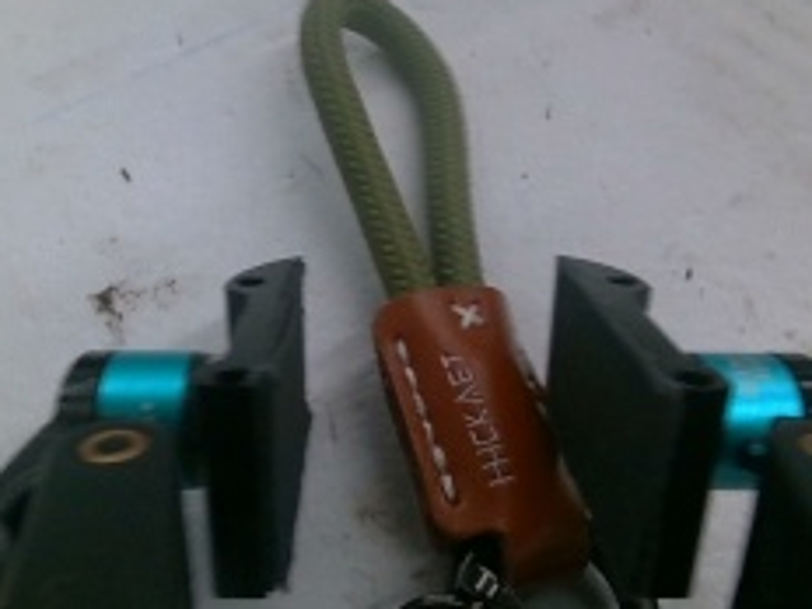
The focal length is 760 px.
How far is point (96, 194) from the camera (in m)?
0.127
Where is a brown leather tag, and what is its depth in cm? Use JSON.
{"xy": [495, 488], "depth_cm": 8.8}
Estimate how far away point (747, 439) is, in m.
0.077
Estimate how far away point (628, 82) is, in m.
0.151
